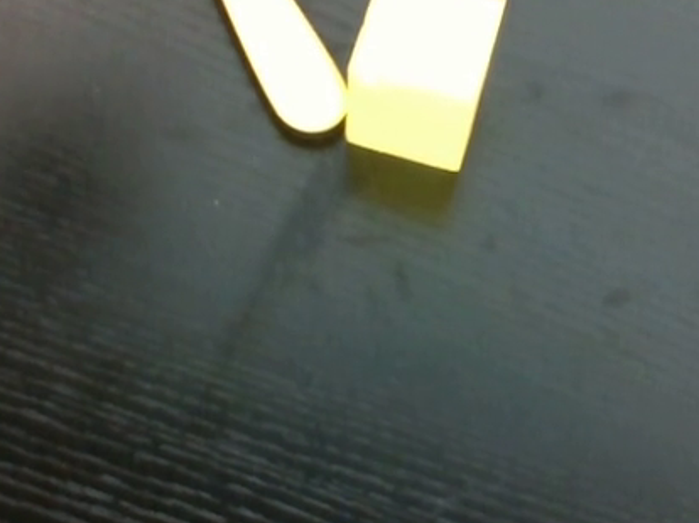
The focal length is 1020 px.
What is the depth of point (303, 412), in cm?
27.2
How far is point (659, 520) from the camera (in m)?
0.269
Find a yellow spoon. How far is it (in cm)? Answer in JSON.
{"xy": [299, 78], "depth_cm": 30.6}
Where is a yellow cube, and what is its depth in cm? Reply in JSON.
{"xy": [428, 39], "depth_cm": 27.5}
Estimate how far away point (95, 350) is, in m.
0.274
